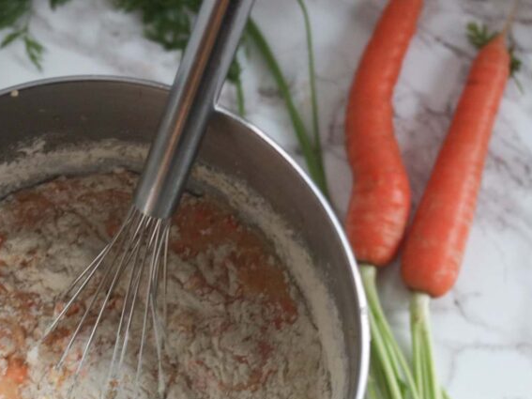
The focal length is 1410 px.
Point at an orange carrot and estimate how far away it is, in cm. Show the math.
Position in the image: (456, 177)
Edges: (419, 291), (505, 30)
Size in the image = √((505 − 419)² + (291 − 30)²) = 275 px
Real size ≈ 12.7 cm
Depth = focal length × real size ÷ size in the image = 1410 × 12.7 ÷ 275 = 65.1 cm
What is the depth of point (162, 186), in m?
0.564
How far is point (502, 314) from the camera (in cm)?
65.9
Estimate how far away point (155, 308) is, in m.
0.615
